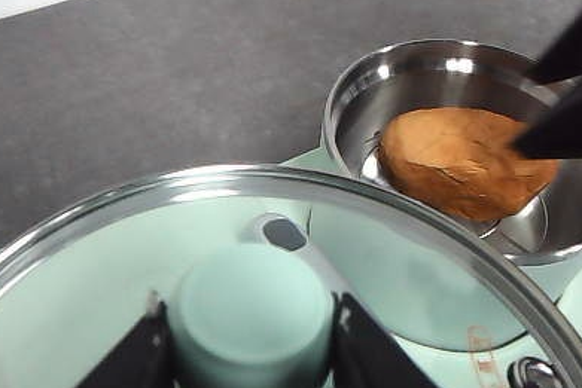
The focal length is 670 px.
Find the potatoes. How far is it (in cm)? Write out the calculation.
Position in the image: (465, 164)
Endpoints: (380, 139), (547, 184)
Span in the image = √((547 - 380)² + (184 - 139)²) = 173 px
Actual span ≈ 9.1 cm
Distance from the camera = focal length × actual span / span in the image = 670 × 9.1 / 173 = 35.2 cm
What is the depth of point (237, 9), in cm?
65.4
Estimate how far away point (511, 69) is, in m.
0.404
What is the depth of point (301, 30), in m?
0.637
